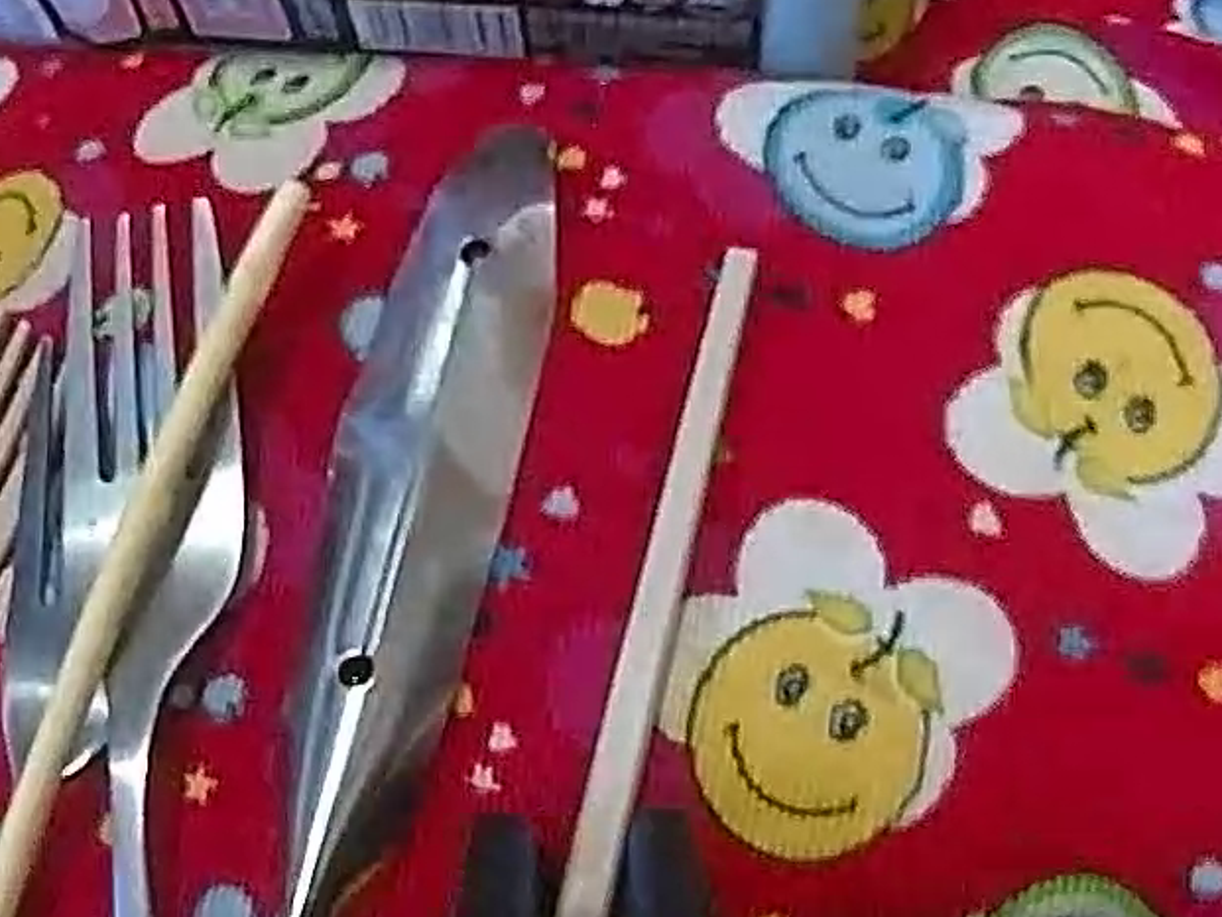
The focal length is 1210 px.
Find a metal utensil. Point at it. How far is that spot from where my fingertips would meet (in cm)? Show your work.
Where the fingertips would meet: at (582, 875), depth ≈ 12.9 cm
Metal utensil: at (431, 431), depth ≈ 14.0 cm
Forward = object depth − fingertip depth = 14.0 − 12.9 = 1.1 cm
Right of the fingertips ≈ -1.7 cm
Down from the fingertips ≈ -4.9 cm
Straight-line distance = √(forward² + right² + down²) = √(1.1² + (-1.7)² + (-4.9)²) = 5.3 cm
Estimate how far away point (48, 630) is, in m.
0.143
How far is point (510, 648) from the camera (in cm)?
13.3
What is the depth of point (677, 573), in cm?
13.3
